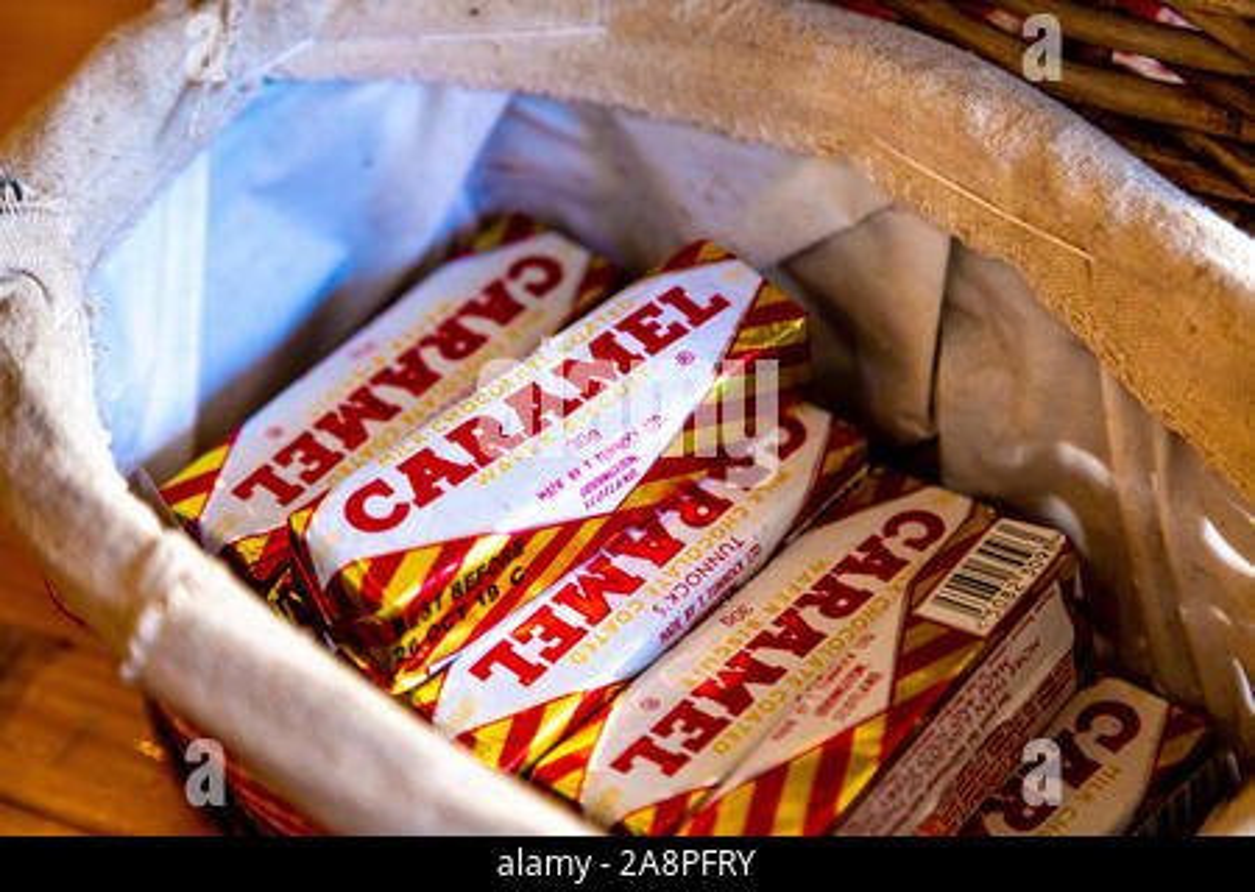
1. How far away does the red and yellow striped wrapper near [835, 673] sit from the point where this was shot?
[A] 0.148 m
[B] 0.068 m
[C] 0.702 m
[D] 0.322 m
[D] 0.322 m
